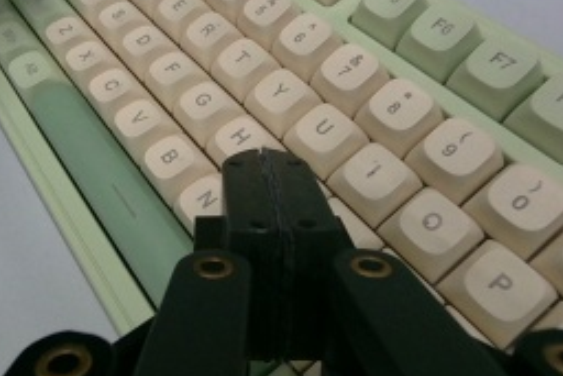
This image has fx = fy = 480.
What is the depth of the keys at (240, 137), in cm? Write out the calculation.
True size ≈ 1.7 cm
Edges: (208, 145), (265, 131)
Size in the image = √((265 - 208)² + (145 - 131)²) = 59 px
Depth = focal length × true size / size in the image = 480 × 1.7 / 59 = 13.8 cm
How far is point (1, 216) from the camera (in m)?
0.175
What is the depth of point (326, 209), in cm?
8.3
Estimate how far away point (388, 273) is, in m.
0.068
